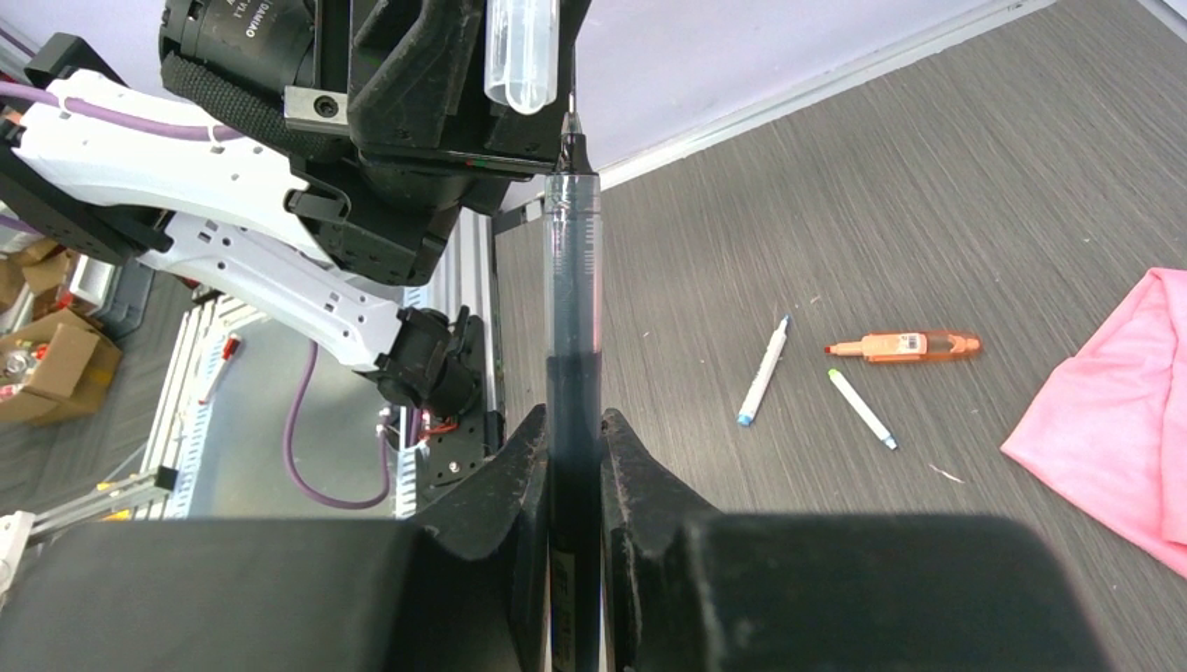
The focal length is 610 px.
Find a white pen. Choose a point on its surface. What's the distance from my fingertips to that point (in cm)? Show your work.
Where the fingertips would meet: pixel (573, 417), depth ≈ 14.9 cm
White pen: pixel (760, 384), depth ≈ 54.2 cm
Ahead = object depth - fingertip depth = 54.2 - 14.9 = 39.3 cm
Right of the fingertips ≈ 15.9 cm
Down from the fingertips ≈ 1.9 cm
Distance = √(ahead² + right² + down²) = √(39.3² + 15.9² + 1.9²) = 42.4 cm
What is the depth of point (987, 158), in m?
0.560
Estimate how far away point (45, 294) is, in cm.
289.3
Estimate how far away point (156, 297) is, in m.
2.777
